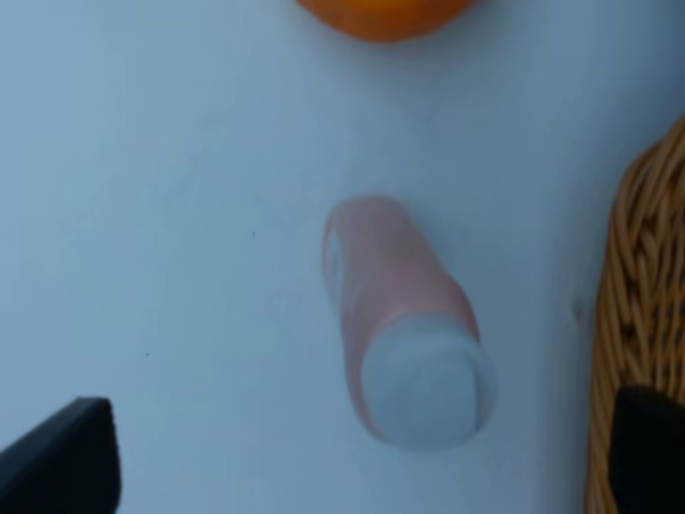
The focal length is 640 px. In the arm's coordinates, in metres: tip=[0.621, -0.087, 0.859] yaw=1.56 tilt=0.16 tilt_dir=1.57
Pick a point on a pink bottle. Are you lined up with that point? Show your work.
Pink bottle: pixel (417, 364)
Where the gripper would land: (296, 219)
Offset right in the image: about 0.015 m
Offset up in the image: about 0.001 m
Image right, in the arm's axes = (cos(yaw), sin(yaw)) = (cos(1.56), sin(1.56)) = (0.011, 1.000)
Image up, in the arm's axes = (-sin(yaw), cos(yaw)) = (-1.000, 0.011)
Move = offset right * image right + offset up * image up = 0.015 * (0.011, 1.000) + 0.001 * (-1.000, 0.011) = (-0.001, 0.015) m
Target = tip + move = (0.621, -0.087) + (-0.001, 0.015) = (0.620, -0.072) m
Distance to move = sqrt((-0.001)^2 + 0.015^2) = 0.015 m
Lined up (within 0.02 m)? 0.015 < 0.02, so yes
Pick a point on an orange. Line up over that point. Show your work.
Orange: pixel (371, 20)
Where the gripper would land: (296, 219)
Offset right in the image: about 0.024 m
Offset up in the image: about 0.066 m
Image right, in the arm's axes = (cos(yaw), sin(yaw)) = (cos(1.56), sin(1.56)) = (0.011, 1.000)
Image up, in the arm's axes = (-sin(yaw), cos(yaw)) = (-1.000, 0.011)
Move = offset right * image right + offset up * image up = 0.024 * (0.011, 1.000) + 0.066 * (-1.000, 0.011) = (-0.066, 0.025) m
Target = tip + move = (0.621, -0.087) + (-0.066, 0.025) = (0.555, -0.062) m
Distance to move = sqrt((-0.066)^2 + 0.025^2) = 0.071 m
Lined up before moving (within 0.02 m)? 0.071 >= 0.02, so no
